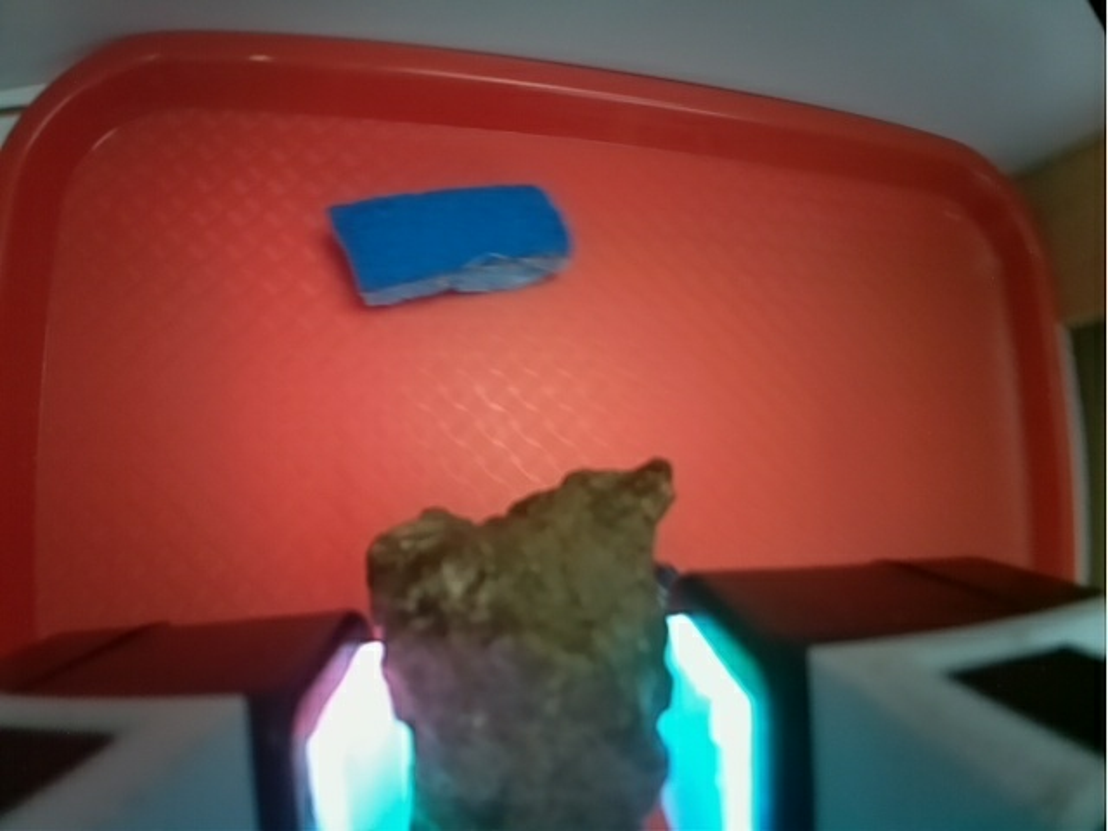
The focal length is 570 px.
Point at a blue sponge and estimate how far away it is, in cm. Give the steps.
Position in the image: (471, 238)
Endpoints: (347, 255), (565, 227)
Apparent size = √((565 - 347)² + (255 - 227)²) = 220 px
Actual size ≈ 6.6 cm
Distance = focal length · actual size / apparent size = 570 · 6.6 / 220 = 17.1 cm
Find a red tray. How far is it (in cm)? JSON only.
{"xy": [798, 310], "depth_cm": 21.4}
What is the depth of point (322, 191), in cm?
17.7
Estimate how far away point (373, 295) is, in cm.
16.7
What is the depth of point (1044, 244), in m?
0.239
